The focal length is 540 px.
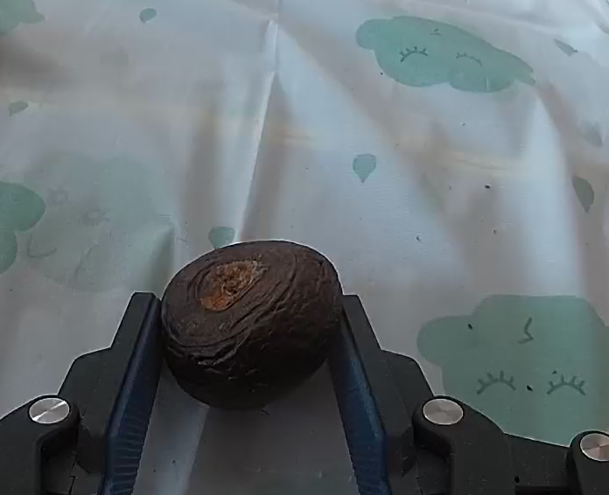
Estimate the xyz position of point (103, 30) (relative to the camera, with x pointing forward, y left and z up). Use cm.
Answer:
(18.8, 7.8, 8.4)

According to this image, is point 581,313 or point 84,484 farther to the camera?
point 581,313

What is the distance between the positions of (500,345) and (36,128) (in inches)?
6.11

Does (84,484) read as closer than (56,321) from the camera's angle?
Yes

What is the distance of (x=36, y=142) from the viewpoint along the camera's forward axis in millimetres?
155

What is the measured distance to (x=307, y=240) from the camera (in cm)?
14.5

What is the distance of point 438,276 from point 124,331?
8.3 cm

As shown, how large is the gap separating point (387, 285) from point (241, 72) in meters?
0.09

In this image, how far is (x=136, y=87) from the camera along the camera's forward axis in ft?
0.56

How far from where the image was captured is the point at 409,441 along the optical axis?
3.09 inches

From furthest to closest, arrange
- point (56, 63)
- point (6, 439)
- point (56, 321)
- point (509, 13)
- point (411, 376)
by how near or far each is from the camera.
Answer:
point (509, 13) > point (56, 63) > point (56, 321) > point (411, 376) > point (6, 439)

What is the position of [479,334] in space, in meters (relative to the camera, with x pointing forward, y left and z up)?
(0.134, -0.045, -0.023)

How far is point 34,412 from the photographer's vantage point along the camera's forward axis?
0.07 metres

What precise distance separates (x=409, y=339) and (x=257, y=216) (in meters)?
0.05

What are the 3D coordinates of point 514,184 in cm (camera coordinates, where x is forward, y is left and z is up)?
(16.1, -6.7, 1.8)

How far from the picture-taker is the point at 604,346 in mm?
134

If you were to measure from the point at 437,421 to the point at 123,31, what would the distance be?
0.588 ft

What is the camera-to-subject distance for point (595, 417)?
124 mm

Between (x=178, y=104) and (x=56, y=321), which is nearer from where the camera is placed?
(x=56, y=321)

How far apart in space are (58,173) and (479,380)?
0.435 feet

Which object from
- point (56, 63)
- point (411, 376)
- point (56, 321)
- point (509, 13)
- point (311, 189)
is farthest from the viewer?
point (509, 13)

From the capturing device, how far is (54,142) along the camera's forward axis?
15.7 centimetres

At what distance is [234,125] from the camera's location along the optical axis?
0.17m
